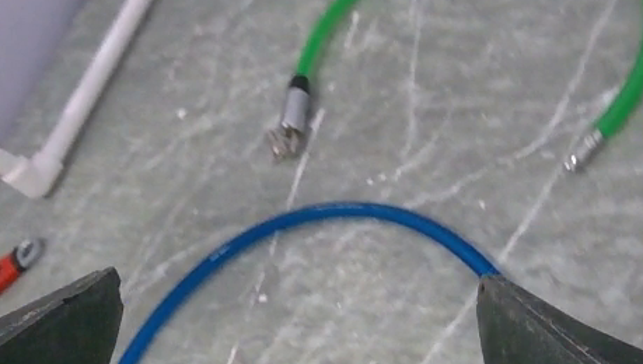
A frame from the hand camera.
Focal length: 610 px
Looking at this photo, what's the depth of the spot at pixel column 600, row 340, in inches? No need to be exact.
4 in.
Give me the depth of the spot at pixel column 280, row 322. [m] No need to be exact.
0.45 m.
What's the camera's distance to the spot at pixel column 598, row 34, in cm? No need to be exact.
44 cm.
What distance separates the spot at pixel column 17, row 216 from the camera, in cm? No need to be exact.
70 cm.
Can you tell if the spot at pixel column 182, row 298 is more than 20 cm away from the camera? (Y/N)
Y.
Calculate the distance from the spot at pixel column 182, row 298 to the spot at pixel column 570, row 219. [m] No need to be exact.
0.31 m.
